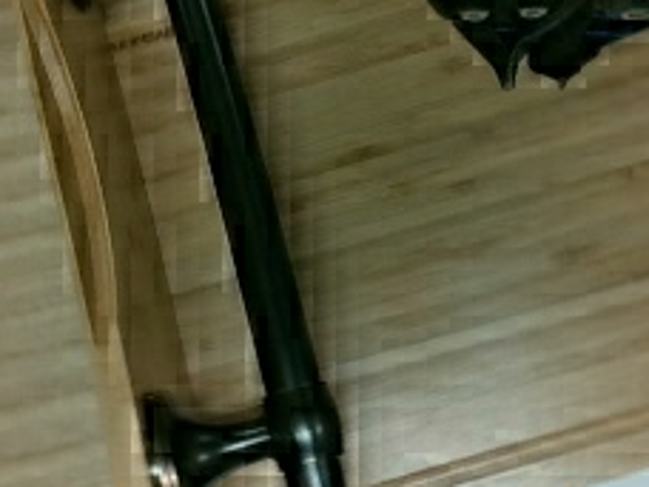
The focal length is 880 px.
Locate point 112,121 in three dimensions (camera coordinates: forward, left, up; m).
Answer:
(0.394, 0.094, 0.054)

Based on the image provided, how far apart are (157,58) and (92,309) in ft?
0.531

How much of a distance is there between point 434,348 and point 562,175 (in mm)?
100

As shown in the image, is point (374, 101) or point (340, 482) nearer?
point (340, 482)

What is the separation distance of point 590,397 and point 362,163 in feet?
0.483

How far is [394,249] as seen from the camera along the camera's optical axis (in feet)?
1.320

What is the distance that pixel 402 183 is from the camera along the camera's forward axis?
0.408 meters

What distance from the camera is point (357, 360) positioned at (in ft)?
1.294

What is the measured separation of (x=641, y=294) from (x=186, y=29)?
0.752ft

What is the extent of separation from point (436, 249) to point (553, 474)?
0.111 metres

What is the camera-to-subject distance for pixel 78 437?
402 mm

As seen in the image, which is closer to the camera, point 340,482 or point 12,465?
point 340,482

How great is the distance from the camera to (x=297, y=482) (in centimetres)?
32.3

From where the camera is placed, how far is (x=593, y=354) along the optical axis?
15.18 inches

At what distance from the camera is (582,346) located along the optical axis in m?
0.387

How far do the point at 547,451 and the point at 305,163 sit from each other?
170 millimetres

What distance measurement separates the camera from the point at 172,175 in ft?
1.373

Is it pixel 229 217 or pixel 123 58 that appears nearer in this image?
pixel 229 217

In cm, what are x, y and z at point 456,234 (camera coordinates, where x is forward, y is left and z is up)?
(40.1, -6.1, 0.4)

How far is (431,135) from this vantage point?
0.411 m

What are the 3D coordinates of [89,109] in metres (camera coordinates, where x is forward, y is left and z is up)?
(0.359, 0.094, 0.054)
